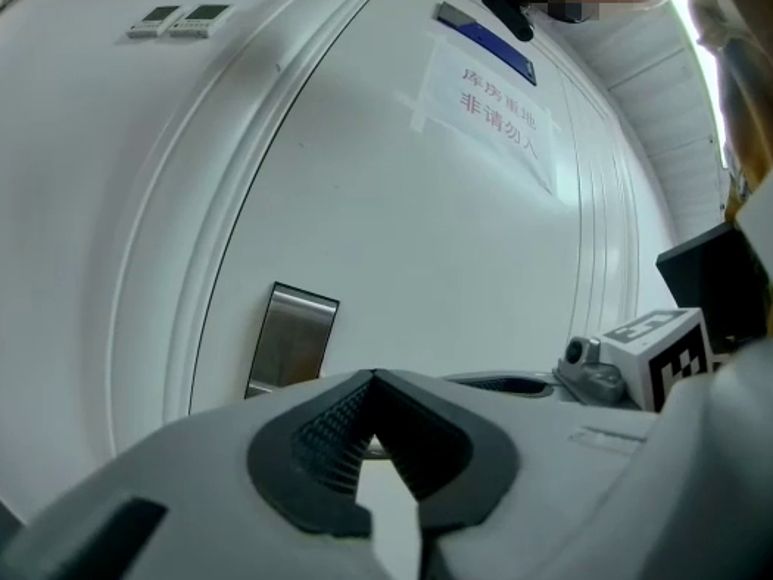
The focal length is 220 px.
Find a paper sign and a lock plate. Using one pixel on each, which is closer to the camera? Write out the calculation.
Paper sign: at (493, 112), depth ≈ 30.9 cm
Lock plate: at (290, 340), depth ≈ 20.8 cm
Compare the depths: 20.8 < 30.9
Answer: lock plate
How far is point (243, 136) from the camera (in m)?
0.203
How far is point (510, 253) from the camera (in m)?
0.292
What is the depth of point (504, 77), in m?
0.334
